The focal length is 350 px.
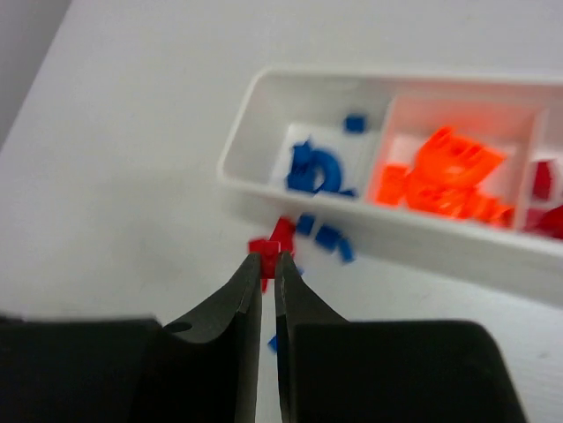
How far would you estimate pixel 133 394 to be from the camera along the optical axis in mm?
29

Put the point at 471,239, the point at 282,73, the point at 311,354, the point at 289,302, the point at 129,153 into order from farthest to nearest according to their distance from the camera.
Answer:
the point at 129,153
the point at 282,73
the point at 471,239
the point at 289,302
the point at 311,354

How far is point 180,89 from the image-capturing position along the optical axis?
1.284ft

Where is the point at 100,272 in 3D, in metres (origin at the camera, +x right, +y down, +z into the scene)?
(-0.182, 0.061, 0.348)

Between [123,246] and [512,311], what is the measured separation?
0.329 m

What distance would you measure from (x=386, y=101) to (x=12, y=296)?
17.25 inches

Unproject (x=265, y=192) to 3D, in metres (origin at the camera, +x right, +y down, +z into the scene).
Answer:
(-0.011, -0.013, 0.232)

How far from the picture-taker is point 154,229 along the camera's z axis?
33.8cm

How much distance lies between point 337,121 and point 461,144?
101 mm

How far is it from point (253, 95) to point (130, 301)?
0.216m

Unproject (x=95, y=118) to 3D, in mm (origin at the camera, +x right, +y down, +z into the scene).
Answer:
(-234, -117, 439)

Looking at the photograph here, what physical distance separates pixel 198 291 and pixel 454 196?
0.212 meters

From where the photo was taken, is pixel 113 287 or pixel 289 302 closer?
pixel 289 302

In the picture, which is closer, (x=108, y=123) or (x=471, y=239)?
(x=471, y=239)

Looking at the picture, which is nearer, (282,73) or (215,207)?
(282,73)

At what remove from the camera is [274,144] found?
30.1 centimetres

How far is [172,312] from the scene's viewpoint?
11.83 inches

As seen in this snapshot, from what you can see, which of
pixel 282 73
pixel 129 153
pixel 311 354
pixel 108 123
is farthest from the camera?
pixel 108 123

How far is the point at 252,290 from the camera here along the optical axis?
10.0 centimetres

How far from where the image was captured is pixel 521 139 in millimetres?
223

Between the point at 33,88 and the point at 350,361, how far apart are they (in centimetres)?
66.4

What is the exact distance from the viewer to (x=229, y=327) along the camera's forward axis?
2.84 inches

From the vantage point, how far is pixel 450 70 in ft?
0.893
